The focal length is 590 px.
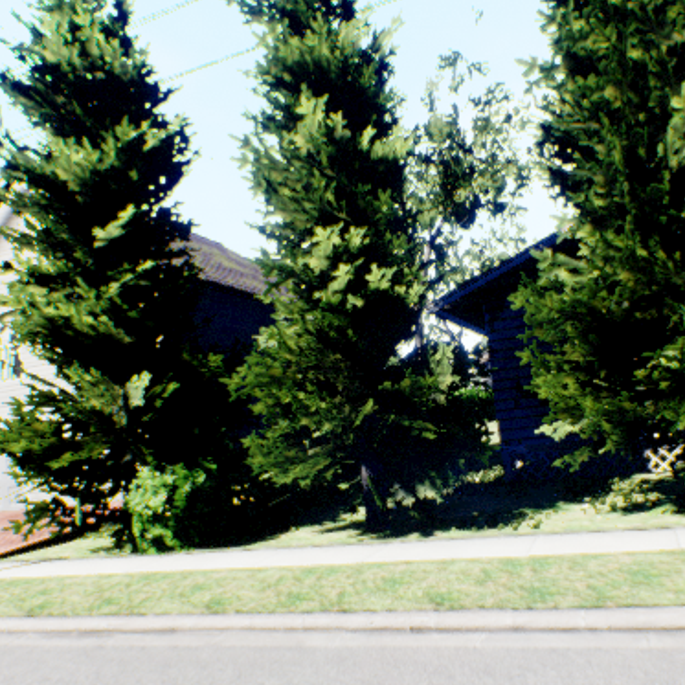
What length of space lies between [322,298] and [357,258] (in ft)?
3.02

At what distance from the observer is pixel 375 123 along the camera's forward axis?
11.1 metres

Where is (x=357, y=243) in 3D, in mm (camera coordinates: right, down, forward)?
(337, -1597, 10030)

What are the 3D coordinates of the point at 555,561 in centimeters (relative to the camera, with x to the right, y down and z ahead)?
(244, 249, 618)

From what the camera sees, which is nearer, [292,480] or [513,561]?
[513,561]

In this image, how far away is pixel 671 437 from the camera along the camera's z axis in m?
8.15

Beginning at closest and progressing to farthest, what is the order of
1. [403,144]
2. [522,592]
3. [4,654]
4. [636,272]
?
[522,592] → [4,654] → [636,272] → [403,144]

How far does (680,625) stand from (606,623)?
56 centimetres

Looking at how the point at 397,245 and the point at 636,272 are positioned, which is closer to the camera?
the point at 636,272

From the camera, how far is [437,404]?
1002cm

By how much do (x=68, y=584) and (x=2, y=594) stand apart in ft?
2.98

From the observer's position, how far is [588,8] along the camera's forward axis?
8.94 meters

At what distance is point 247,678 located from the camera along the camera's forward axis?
463 centimetres

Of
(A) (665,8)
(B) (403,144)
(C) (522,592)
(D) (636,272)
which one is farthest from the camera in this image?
(B) (403,144)

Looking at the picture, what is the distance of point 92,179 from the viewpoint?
41.7ft

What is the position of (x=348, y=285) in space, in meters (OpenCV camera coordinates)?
(0.18, -0.92, 10.14)

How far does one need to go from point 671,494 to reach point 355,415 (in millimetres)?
5849

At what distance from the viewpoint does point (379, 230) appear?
410 inches

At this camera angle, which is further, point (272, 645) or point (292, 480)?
point (292, 480)

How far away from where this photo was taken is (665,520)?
7.74 metres

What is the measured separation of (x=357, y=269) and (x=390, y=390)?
2.07 meters

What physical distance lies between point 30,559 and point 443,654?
10546 millimetres

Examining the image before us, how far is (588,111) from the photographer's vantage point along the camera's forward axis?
30.1 ft
